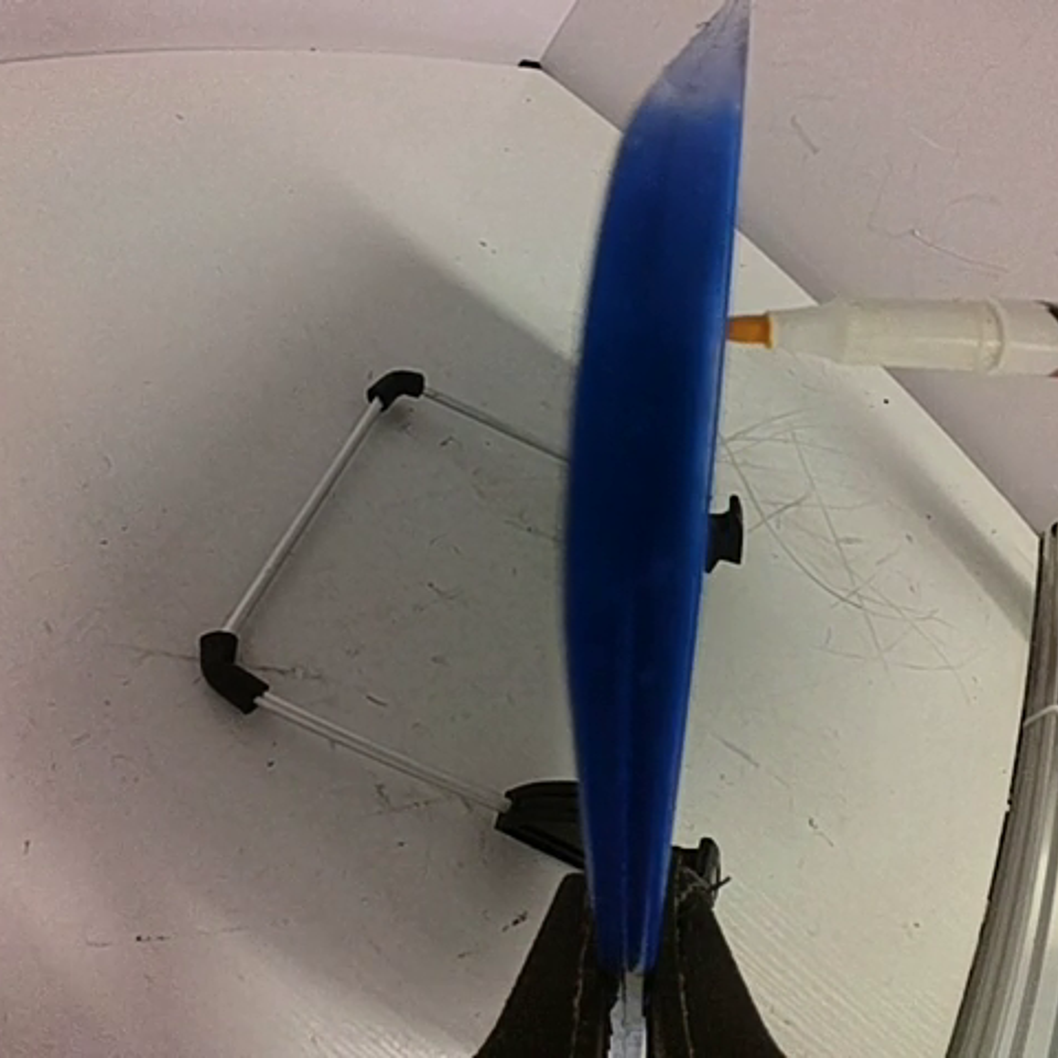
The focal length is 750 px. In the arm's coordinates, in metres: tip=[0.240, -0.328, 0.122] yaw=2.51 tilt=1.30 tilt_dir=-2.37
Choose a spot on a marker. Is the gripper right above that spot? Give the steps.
Marker: at (920, 336)
Where the gripper would land: (393, 992)
Error right in the image ≈ -0.004 m
Error up in the image ≈ 0.043 m
Image right, in the arm's axes = (cos(yaw), sin(yaw)) = (cos(2.51), sin(2.51)) = (-0.807, 0.590)
Image up, in the arm's axes = (-sin(yaw), cos(yaw)) = (-0.590, -0.807)
Move = error right × image right + error up × image up = -0.004 × (-0.807, 0.590) + 0.043 × (-0.590, -0.807) = (-0.022, -0.037) m
Goal = tip + move = (0.240, -0.328) + (-0.022, -0.037) = (0.218, -0.365) m
Distance to move = √((-0.022)² + (-0.037)²) = 0.043 m
Lined up (within 0.02 m)? 0.043 ≥ 0.02, so no
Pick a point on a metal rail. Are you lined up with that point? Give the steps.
Metal rail: at (1052, 838)
Where the gripper would land: (393, 992)
Error right in the image ≈ 0.342 m
Error up in the image ≈ 0.099 m
Image right, in the arm's axes = (cos(yaw), sin(yaw)) = (cos(2.51), sin(2.51)) = (-0.807, 0.590)
Image up, in the arm's axes = (-sin(yaw), cos(yaw)) = (-0.590, -0.807)
Move = error right × image right + error up × image up = 0.342 × (-0.807, 0.590) + 0.099 × (-0.590, -0.807) = (-0.334, 0.122) m
Goal = tip + move = (0.240, -0.328) + (-0.334, 0.122) = (-0.094, -0.206) m
Distance to move = √((-0.334)² + 0.122²) = 0.356 m
Lined up (within 0.02 m)? 0.356 ≥ 0.02, so no
